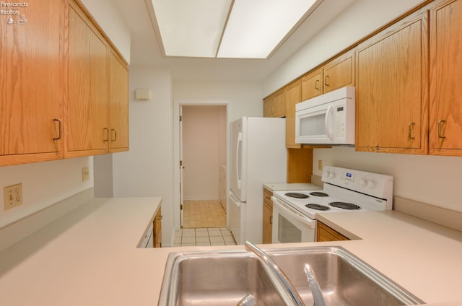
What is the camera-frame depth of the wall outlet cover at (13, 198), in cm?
119.0
